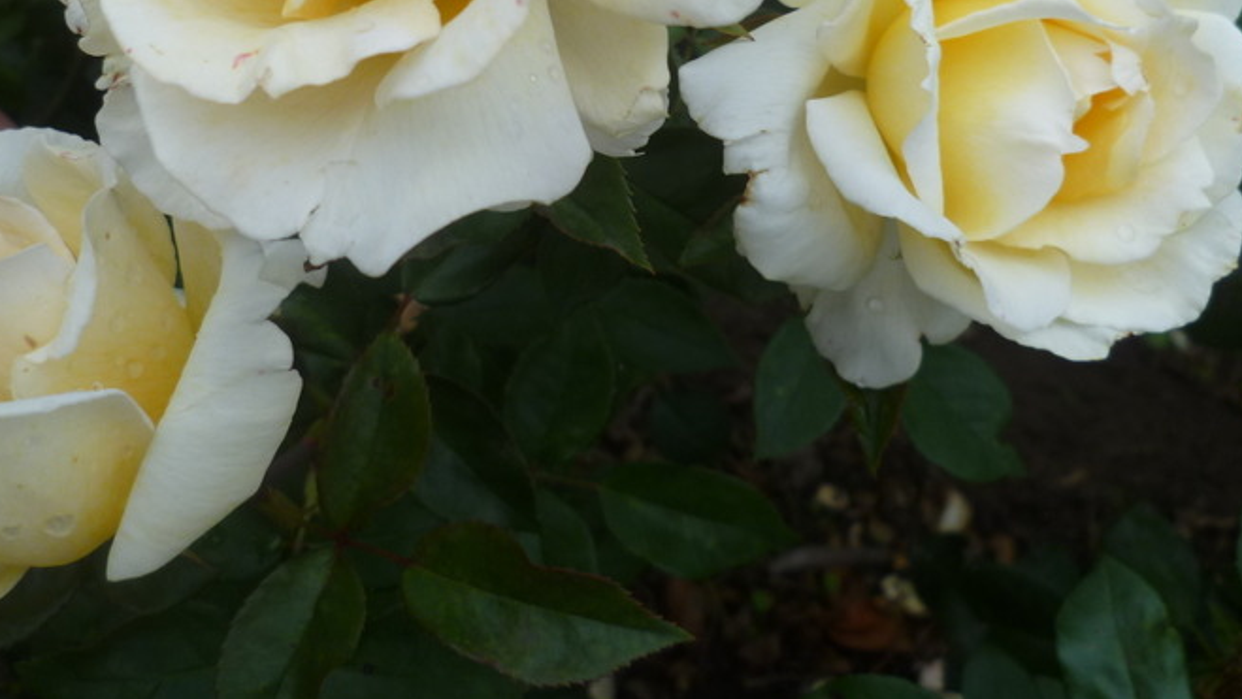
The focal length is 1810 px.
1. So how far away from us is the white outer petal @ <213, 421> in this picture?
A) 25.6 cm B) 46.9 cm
A)
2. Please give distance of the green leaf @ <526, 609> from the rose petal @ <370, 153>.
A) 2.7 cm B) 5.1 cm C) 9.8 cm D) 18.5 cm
C)
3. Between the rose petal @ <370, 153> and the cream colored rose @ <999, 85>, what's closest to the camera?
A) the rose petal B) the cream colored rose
A)
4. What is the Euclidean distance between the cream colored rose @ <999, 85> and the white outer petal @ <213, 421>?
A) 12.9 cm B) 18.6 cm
A)
